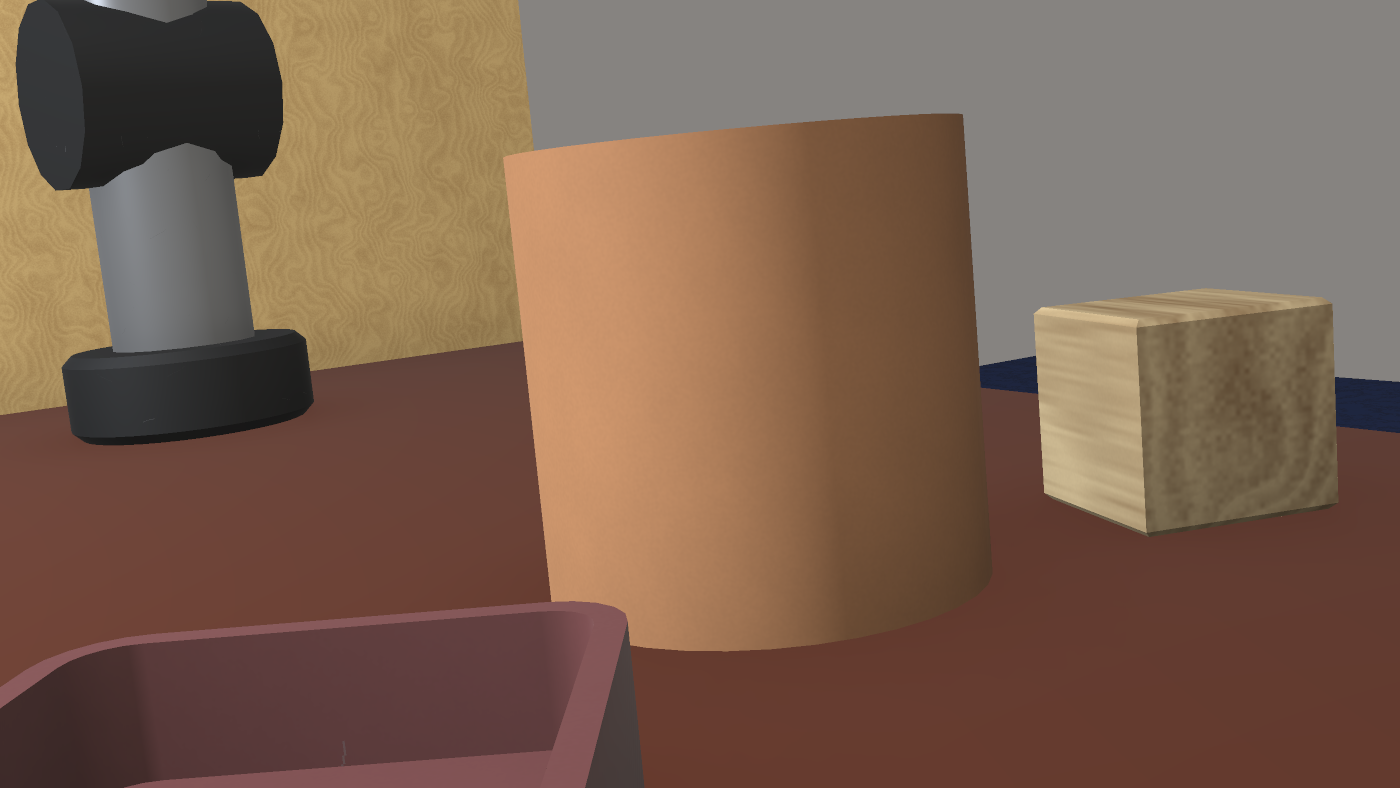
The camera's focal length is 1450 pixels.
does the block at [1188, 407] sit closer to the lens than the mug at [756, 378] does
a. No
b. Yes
a. No

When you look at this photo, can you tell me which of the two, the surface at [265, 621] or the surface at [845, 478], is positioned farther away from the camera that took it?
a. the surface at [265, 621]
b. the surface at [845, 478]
a. the surface at [265, 621]

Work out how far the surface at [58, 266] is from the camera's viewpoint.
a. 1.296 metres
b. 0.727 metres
b. 0.727 metres

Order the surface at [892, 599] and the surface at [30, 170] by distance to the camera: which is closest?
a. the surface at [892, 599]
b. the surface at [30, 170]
a. the surface at [892, 599]

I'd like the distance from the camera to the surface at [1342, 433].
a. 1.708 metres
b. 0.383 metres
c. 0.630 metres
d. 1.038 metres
b. 0.383 metres

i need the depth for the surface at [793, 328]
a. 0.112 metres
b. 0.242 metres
b. 0.242 metres

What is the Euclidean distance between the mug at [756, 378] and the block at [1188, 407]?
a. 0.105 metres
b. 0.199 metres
a. 0.105 metres

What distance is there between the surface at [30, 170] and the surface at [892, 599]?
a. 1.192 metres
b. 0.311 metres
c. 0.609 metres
c. 0.609 metres

